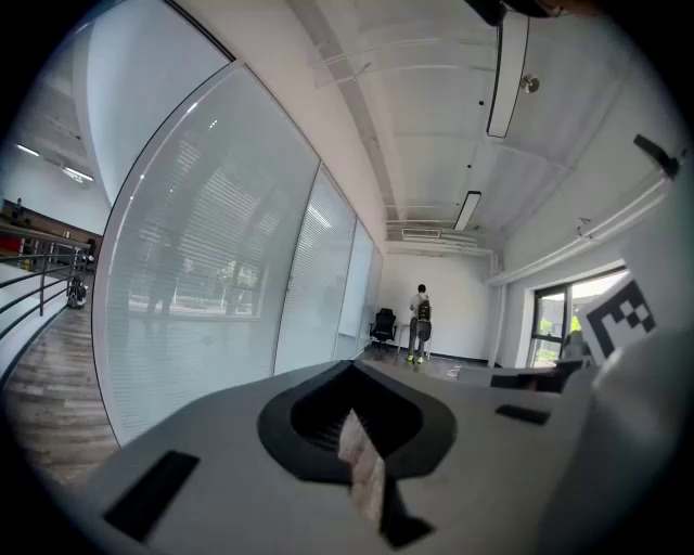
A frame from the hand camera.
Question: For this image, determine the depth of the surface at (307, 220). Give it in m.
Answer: 1.500

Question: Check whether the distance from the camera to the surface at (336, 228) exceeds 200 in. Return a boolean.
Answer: False

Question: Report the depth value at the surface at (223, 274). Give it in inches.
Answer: 33.0

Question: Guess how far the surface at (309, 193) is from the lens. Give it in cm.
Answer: 146.8

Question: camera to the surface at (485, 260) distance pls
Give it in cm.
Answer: 404.5

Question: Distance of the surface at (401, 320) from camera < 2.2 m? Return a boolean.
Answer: False

